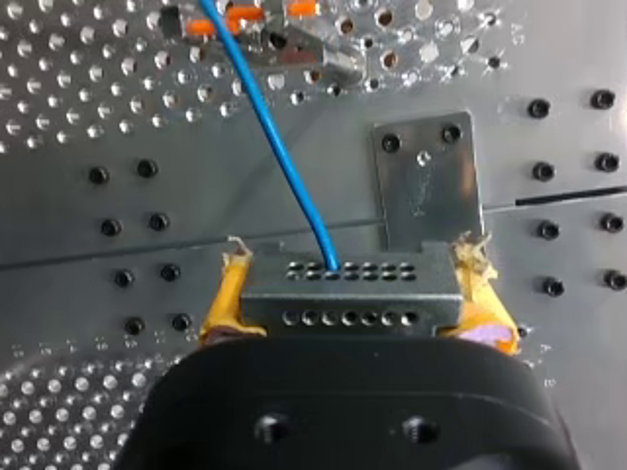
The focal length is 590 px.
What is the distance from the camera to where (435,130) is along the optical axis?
0.312 metres

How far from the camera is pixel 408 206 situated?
326mm

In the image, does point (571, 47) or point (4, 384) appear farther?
point (4, 384)

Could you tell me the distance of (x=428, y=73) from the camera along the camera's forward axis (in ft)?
1.010

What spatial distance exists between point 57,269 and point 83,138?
8.2 cm

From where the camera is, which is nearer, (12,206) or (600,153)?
(600,153)

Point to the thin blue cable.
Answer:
[279, 147]

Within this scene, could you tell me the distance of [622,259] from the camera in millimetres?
306

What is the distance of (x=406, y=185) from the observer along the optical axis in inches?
12.73

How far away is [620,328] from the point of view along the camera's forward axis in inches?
12.39

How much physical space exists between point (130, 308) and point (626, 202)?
287 mm

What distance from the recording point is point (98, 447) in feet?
1.272

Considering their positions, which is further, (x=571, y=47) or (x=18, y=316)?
(x=18, y=316)

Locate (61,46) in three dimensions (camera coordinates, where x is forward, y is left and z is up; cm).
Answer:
(34.3, 13.9, 10.5)

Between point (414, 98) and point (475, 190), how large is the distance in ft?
0.193

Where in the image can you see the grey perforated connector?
(367,298)

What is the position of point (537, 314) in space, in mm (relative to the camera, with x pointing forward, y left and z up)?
(324, -126, -45)

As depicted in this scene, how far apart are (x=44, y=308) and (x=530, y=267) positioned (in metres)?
0.293

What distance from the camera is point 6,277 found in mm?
380
